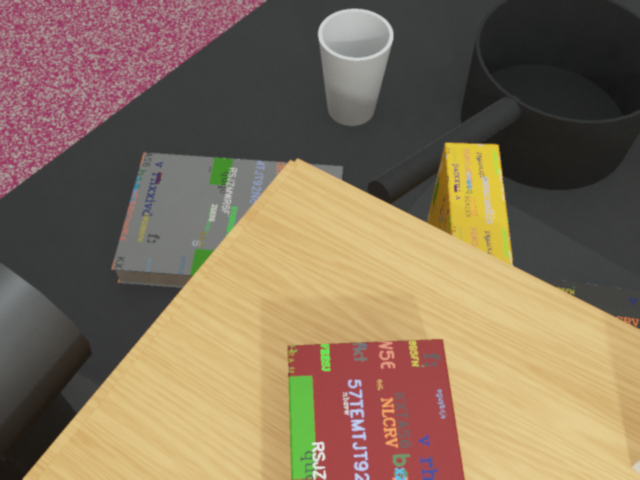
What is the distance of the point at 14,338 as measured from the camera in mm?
366

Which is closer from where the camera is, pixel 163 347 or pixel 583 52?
pixel 163 347

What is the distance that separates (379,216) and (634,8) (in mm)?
579

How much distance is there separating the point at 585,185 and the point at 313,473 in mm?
477

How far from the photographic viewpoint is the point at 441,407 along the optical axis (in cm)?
31.4

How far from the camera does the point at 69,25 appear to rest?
2.116 meters

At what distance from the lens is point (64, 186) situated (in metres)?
0.674

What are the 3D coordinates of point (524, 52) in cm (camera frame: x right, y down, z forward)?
(21.1, -19.3, 74.6)

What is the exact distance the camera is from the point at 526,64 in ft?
2.495

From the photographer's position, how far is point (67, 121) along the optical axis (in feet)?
6.280

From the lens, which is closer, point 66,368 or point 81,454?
point 81,454

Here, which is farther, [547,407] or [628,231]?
[628,231]

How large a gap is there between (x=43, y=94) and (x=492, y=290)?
1.846m

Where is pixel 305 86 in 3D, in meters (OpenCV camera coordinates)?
(-0.015, -0.158, 0.746)

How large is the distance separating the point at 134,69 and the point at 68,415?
169.4 cm

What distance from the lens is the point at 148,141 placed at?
70.5cm

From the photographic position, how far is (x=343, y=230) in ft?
1.301
